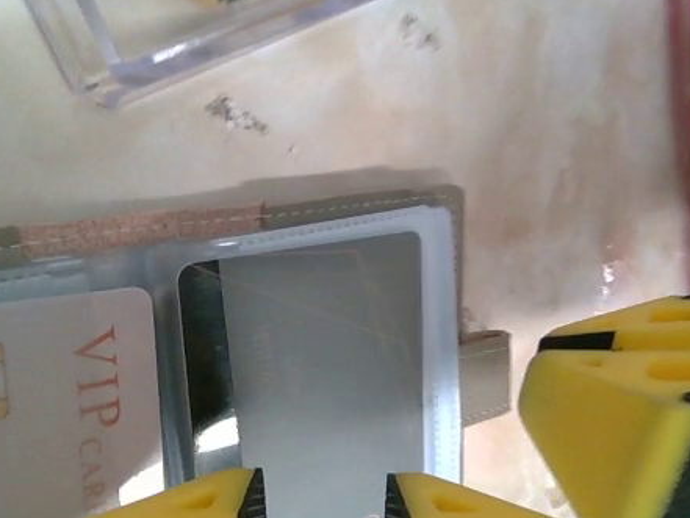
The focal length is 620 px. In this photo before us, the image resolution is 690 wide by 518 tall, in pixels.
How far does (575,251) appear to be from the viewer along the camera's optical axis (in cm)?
20.0

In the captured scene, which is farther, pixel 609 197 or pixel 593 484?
pixel 609 197

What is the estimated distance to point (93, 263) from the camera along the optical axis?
98mm

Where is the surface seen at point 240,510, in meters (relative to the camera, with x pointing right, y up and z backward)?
(-0.013, -0.032, -0.076)

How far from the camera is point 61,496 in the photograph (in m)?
0.09

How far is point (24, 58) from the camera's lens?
92 millimetres

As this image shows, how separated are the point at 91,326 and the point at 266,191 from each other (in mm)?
45

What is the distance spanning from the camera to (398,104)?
0.472 feet

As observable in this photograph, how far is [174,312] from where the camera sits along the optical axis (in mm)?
101

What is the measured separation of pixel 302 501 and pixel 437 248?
6.1 cm

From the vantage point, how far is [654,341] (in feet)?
0.42

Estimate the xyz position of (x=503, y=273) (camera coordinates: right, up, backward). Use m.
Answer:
(0.045, -0.004, -0.177)

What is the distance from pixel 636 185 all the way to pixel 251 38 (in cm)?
16.2

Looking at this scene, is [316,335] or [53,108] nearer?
[53,108]

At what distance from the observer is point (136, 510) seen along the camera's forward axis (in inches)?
2.89

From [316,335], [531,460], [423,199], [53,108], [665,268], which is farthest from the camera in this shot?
[665,268]

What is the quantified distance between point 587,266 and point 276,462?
135 mm
